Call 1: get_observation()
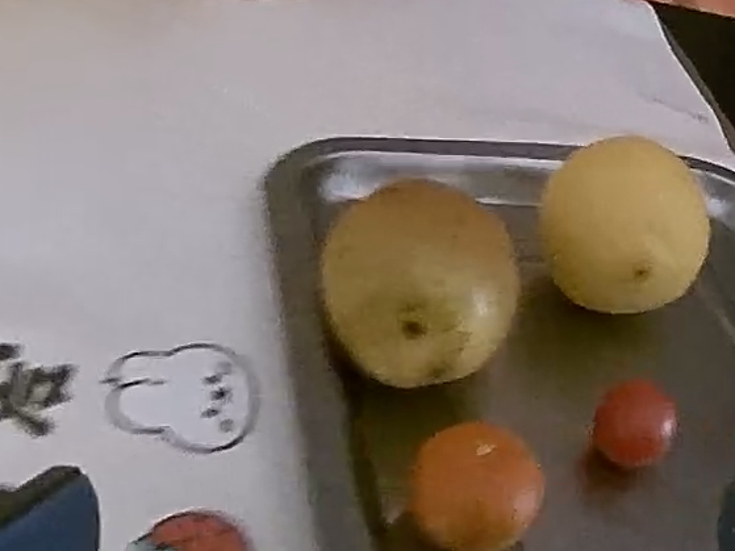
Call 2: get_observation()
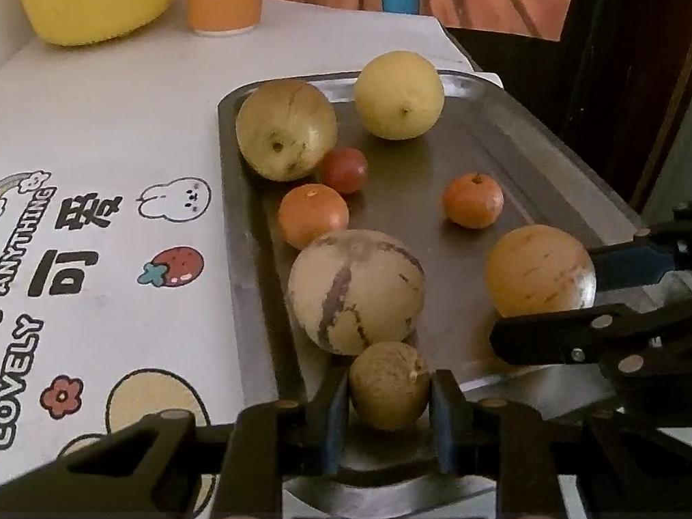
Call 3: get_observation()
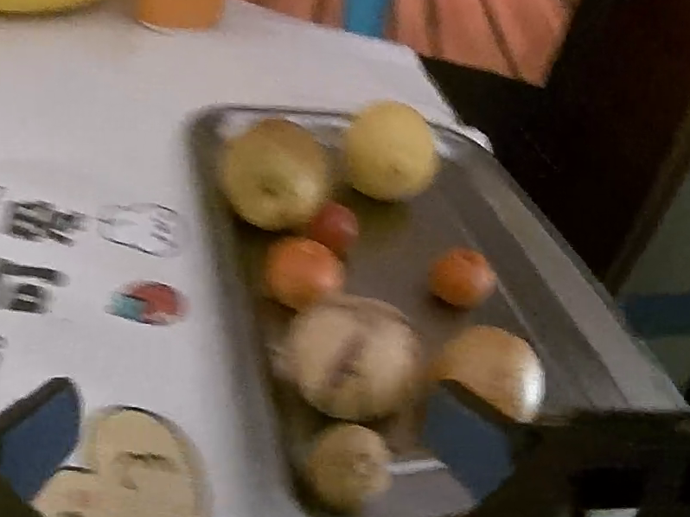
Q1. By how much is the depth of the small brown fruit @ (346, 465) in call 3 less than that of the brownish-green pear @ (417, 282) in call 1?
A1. 5.3 centimetres

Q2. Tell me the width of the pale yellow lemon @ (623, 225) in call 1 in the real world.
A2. 5.5 centimetres

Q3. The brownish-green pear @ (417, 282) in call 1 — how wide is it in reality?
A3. 5.3 centimetres

